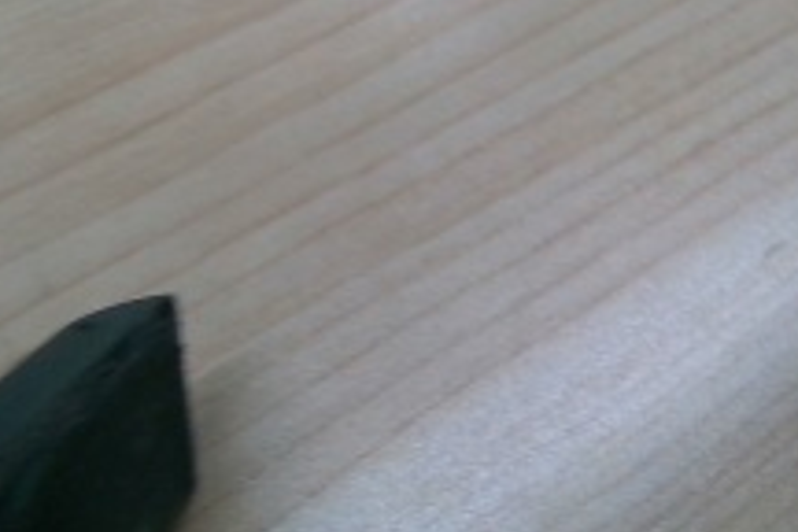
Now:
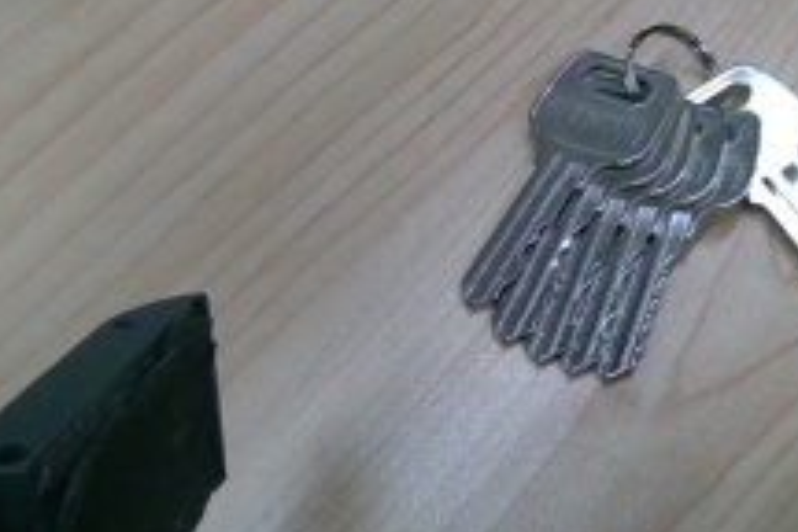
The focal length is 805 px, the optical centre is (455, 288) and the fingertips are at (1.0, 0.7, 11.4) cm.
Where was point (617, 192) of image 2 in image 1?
out of view
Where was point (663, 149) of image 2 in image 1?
out of view
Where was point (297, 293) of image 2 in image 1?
[733, 189]
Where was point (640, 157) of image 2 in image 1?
out of view
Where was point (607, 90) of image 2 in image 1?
out of view
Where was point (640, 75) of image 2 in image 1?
out of view
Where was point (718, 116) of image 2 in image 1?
out of view
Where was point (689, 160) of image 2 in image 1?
out of view
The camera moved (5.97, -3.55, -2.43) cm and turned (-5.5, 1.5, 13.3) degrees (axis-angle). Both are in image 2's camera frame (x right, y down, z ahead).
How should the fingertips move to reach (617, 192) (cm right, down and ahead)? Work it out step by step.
Same point in image 1: out of view, so can't triangulate
Estimated depth ≈ 13.6 cm
Right of the camera = (x − centre x) × depth ÷ focal length = (617 − 455) × 13.6 ÷ 805 = 2.7 cm
Down from the camera = (y − centre y) × depth ÷ focal length = (192 − 288) × 13.6 ÷ 805 = -1.6 cm
From the fingertips = (right, down, depth) − fingertips = (2.7, -1.6, 13.6) − (1.0, 0.7, 11.4) = (1.7, -2.3, 2.2) cm
Would closing now pinch that exact spot? no
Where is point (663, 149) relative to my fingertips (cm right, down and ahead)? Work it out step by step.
Same point in image 1: out of view, so can't triangulate
Estimated depth ≈ 13.4 cm
Right of the camera = (x − centre x) × depth ÷ focal length = (663 − 455) × 13.4 ÷ 805 = 3.5 cm
Down from the camera = (y − centre y) × depth ÷ focal length = (149 − 288) × 13.4 ÷ 805 = -2.3 cm
From the fingertips = (right, down, depth) − fingertips = (3.5, -2.3, 13.4) − (1.0, 0.7, 11.4) = (2.5, -3.0, 2.0) cm
Would closing now pinch that exact spot? no
